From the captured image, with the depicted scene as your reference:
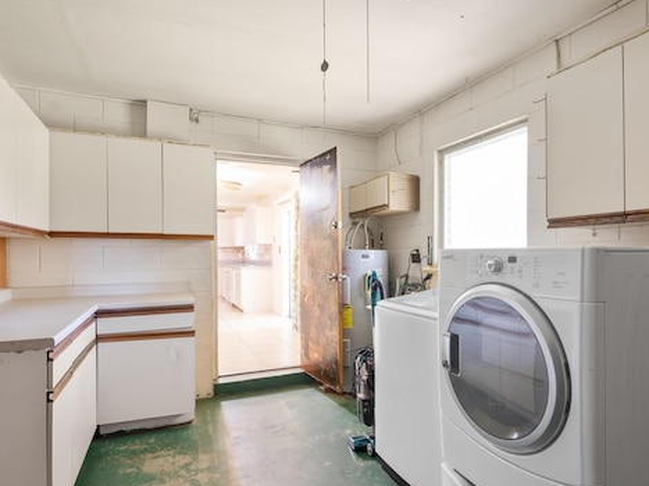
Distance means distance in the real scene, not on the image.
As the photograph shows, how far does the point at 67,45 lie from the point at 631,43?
2967 millimetres

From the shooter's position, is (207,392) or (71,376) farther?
(207,392)

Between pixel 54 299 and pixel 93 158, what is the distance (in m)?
1.04

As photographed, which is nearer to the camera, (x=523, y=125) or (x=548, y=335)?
(x=548, y=335)

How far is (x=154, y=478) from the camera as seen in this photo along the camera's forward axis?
6.90 feet

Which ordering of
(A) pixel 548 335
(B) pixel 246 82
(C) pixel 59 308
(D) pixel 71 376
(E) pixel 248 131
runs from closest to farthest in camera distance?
(A) pixel 548 335, (D) pixel 71 376, (C) pixel 59 308, (B) pixel 246 82, (E) pixel 248 131

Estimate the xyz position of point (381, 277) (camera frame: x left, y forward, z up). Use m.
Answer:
(-0.54, 3.55, -0.32)

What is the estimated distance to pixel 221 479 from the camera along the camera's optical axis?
2059mm

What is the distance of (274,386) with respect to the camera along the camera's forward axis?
3536 mm

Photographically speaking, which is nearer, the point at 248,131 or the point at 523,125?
the point at 523,125

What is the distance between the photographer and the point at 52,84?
3.06 metres

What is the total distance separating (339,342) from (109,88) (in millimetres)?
2624

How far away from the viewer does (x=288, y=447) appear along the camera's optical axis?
2377 mm

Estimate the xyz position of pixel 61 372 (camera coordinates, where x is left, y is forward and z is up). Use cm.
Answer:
(112, 174, -57)

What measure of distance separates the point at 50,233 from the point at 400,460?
272 centimetres

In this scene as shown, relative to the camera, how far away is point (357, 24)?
219 centimetres

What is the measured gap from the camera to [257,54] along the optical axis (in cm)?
257

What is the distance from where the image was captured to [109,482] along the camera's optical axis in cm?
208

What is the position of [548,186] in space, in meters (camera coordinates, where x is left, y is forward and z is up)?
(-1.11, 1.86, 0.28)

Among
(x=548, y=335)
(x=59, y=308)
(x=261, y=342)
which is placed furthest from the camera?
(x=261, y=342)

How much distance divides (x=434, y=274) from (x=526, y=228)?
2.85 ft

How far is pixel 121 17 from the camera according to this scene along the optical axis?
7.30ft

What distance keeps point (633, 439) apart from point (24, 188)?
3.07m
